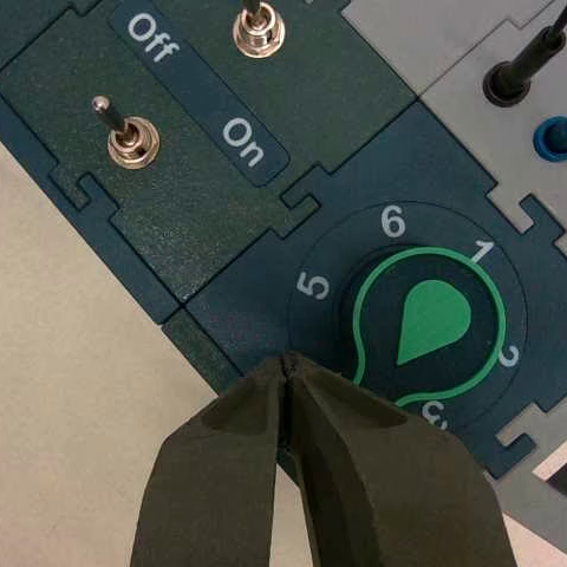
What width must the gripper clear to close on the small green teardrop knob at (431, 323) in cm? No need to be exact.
4 cm
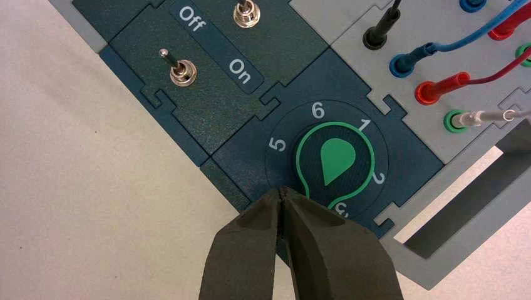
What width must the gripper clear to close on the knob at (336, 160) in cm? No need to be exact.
4 cm
